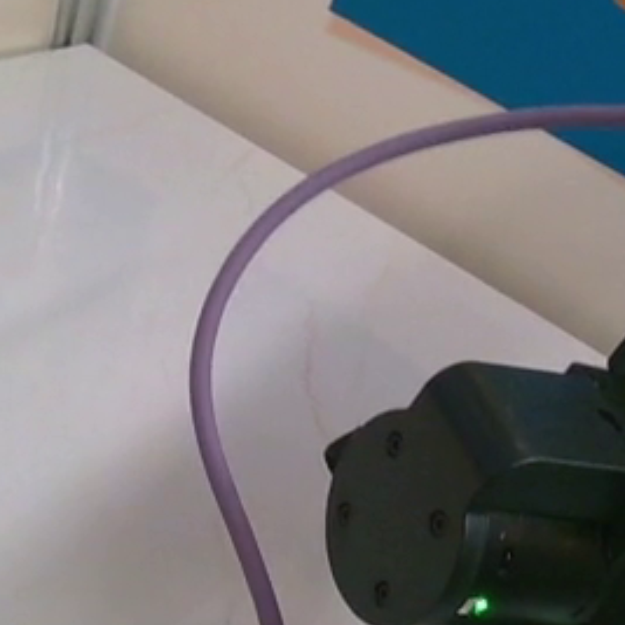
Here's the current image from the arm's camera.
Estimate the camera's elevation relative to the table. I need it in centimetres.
34.2 centimeters.
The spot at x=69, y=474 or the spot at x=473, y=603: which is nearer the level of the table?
The spot at x=69, y=474.
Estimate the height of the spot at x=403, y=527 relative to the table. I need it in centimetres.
19.3 centimeters.
